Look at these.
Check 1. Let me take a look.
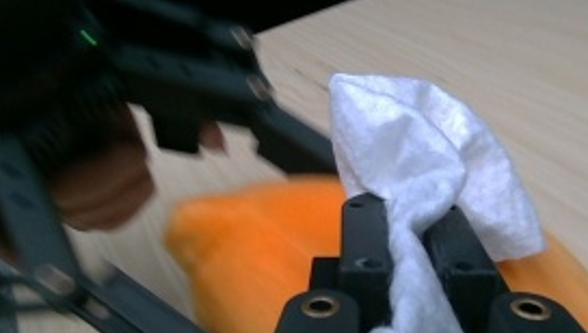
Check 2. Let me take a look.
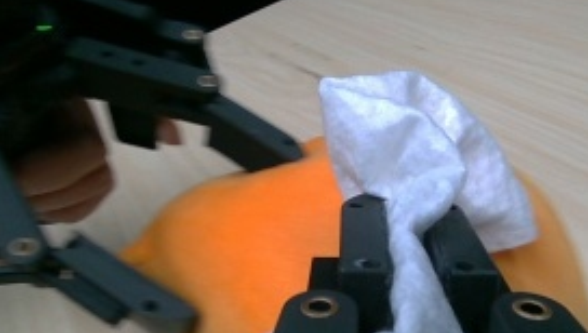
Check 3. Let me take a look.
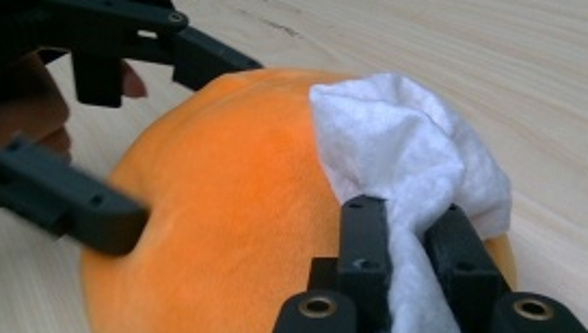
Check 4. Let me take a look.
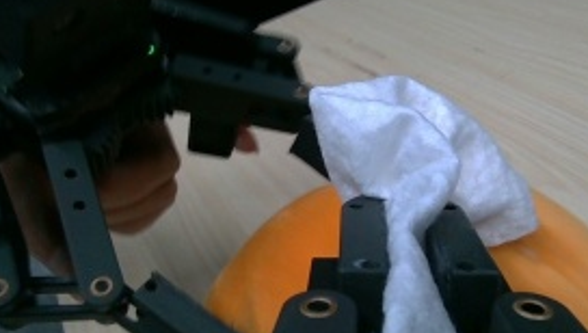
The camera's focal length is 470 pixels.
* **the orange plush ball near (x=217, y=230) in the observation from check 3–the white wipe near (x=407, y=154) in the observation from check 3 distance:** 45 millimeters
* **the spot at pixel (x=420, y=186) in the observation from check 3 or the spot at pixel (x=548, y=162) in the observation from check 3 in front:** The spot at pixel (x=420, y=186) in the observation from check 3
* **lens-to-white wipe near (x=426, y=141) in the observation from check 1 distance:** 103 millimeters
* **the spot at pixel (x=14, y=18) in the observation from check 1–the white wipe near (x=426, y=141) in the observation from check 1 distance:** 121 millimeters
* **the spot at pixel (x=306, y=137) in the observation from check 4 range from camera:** 172 millimeters
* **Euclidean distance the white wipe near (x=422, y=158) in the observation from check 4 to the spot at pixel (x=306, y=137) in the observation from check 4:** 74 millimeters
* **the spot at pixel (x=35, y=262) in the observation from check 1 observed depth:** 118 millimeters
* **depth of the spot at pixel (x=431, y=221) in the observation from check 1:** 91 millimeters
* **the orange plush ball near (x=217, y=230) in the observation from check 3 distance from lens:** 106 millimeters
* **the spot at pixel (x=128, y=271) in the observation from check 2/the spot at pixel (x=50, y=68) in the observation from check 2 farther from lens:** The spot at pixel (x=50, y=68) in the observation from check 2
